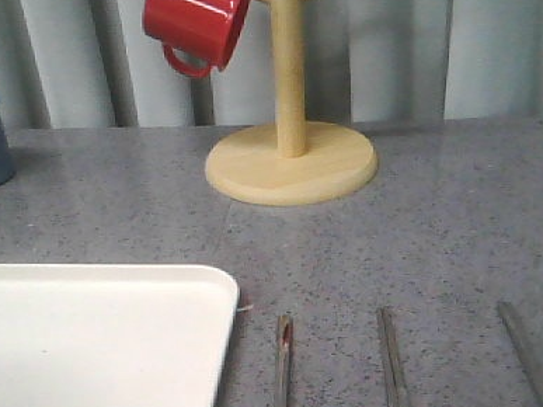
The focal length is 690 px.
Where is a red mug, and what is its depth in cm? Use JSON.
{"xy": [195, 14], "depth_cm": 51.0}
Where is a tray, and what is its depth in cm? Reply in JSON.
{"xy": [96, 358], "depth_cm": 40.4}
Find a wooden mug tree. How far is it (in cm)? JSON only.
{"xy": [289, 162], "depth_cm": 58.1}
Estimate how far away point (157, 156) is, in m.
0.64
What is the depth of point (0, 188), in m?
0.60
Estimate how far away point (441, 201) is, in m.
0.53
